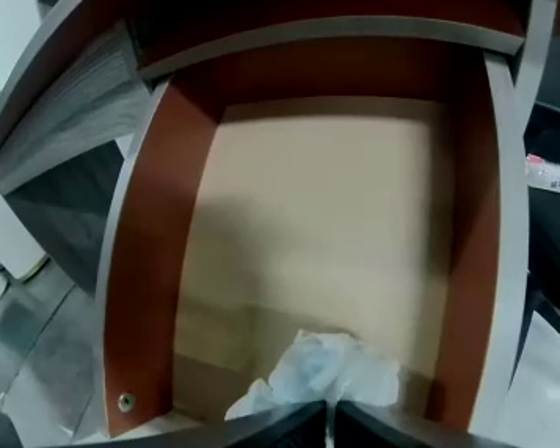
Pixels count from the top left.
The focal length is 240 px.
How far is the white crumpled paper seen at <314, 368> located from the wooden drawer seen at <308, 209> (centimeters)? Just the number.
9.3
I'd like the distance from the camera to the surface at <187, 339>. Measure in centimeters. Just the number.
15.8
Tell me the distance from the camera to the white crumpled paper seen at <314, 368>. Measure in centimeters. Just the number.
9.5
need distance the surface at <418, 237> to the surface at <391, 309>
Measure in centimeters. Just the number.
4.4
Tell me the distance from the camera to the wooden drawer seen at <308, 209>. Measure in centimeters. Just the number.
14.8
